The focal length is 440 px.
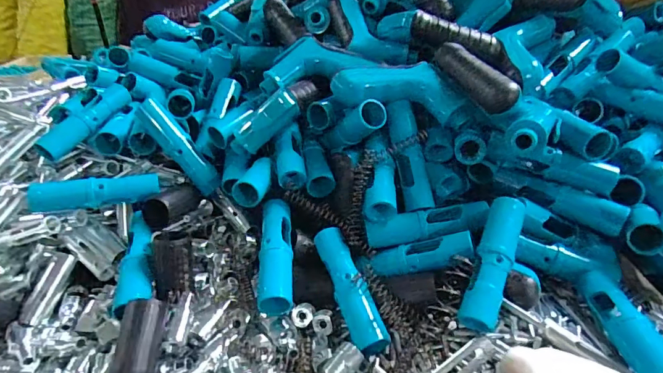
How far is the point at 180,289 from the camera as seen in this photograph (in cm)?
40.3

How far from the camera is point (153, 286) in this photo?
1.388 feet

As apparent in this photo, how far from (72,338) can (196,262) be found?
12.9cm

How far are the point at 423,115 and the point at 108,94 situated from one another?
0.408m

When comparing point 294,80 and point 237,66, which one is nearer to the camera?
point 294,80

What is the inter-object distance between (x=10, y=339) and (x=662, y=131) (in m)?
0.706

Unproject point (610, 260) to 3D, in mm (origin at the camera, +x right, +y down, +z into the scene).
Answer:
(273, 72, 432)

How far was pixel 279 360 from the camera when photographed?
381mm

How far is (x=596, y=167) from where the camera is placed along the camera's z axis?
430mm

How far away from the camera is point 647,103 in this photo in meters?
0.508

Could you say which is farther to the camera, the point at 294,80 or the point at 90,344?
the point at 294,80

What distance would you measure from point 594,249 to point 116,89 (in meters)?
0.598

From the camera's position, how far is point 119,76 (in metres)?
0.630

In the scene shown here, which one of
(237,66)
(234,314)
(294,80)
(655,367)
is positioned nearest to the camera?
(655,367)

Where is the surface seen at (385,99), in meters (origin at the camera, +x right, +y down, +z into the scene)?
(0.058, -0.094, 0.477)

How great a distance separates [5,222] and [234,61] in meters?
0.340

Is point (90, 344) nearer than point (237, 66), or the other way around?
point (90, 344)

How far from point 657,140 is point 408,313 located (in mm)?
345

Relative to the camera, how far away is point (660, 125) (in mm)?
501

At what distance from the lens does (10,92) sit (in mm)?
612

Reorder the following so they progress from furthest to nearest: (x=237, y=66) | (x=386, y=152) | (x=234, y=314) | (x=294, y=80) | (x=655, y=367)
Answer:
1. (x=237, y=66)
2. (x=294, y=80)
3. (x=386, y=152)
4. (x=234, y=314)
5. (x=655, y=367)

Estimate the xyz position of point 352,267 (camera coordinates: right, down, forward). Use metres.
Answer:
(0.020, 0.077, 0.416)

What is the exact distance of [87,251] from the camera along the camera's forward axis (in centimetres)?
46.1
